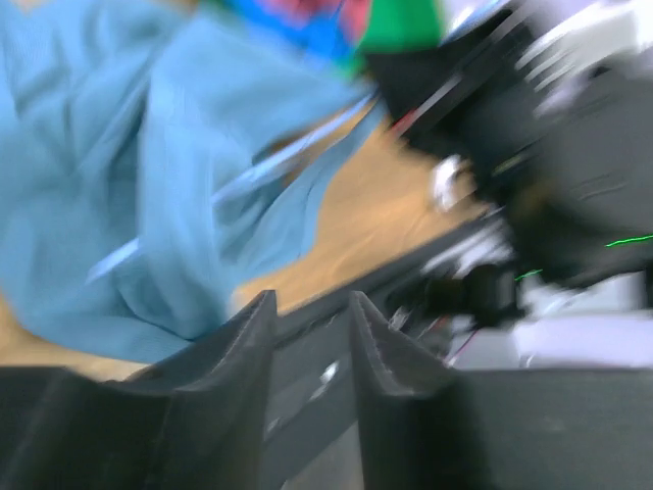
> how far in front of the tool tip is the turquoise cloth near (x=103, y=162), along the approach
Approx. 15 cm.
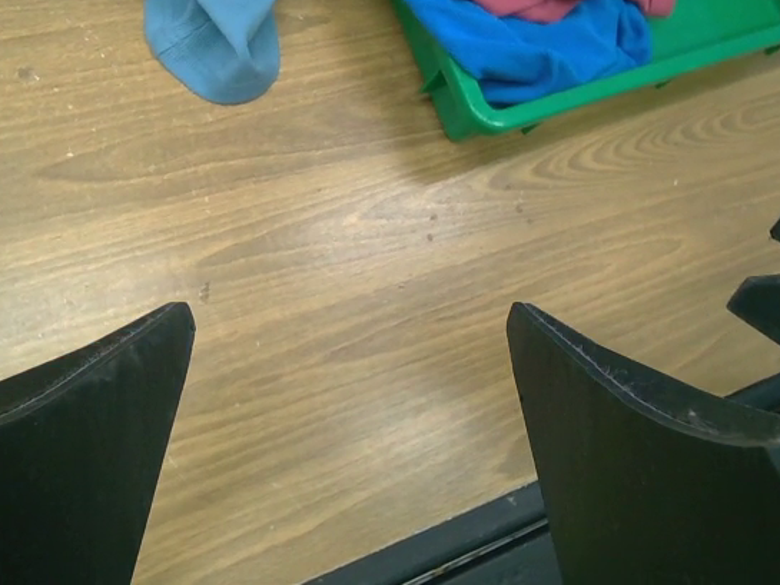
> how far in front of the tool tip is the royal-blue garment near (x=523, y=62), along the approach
Approx. 20 cm.
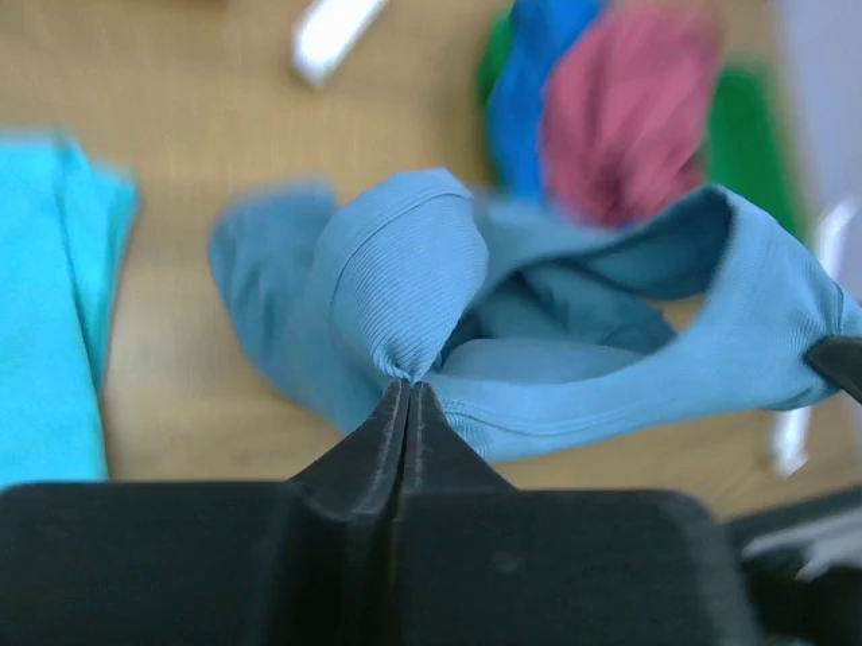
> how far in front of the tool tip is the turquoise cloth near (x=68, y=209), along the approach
Approx. 18 cm.
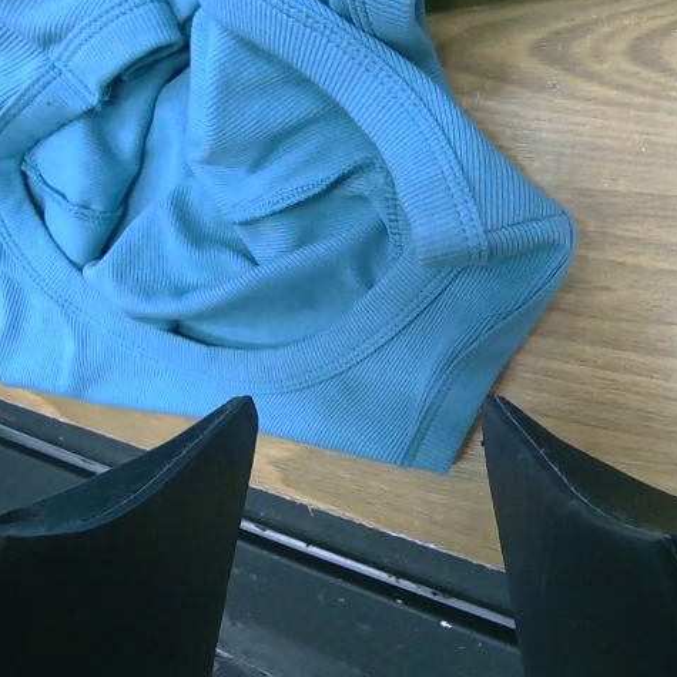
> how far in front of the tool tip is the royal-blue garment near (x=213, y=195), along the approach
Approx. 10 cm.
